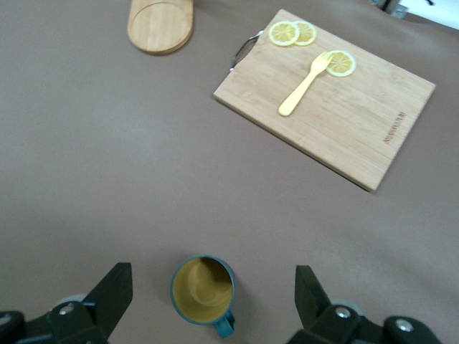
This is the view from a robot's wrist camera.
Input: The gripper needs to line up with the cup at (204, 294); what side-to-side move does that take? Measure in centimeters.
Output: For the cup at (204, 294): 3.2 cm to the left.
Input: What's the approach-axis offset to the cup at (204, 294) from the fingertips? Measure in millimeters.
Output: Looks like 245 mm.
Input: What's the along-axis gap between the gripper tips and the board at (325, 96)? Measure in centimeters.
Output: Around 35.5 cm forward.
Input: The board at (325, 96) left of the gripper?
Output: no
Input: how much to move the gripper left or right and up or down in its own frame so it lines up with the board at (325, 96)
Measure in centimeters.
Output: The alignment correction needed for the board at (325, 96) in the tool frame is 18.1 cm to the right and 17.4 cm up.
